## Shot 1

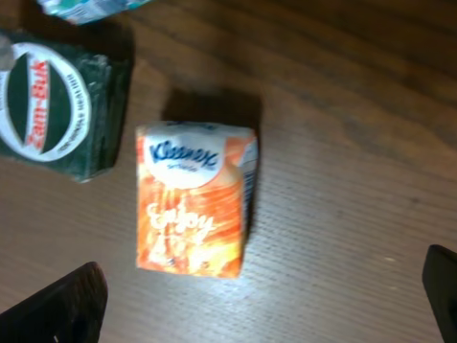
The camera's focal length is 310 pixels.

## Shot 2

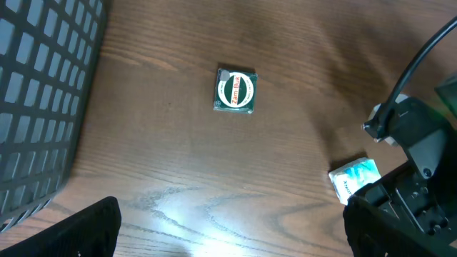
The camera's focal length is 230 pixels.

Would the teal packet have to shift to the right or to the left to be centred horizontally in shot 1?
right
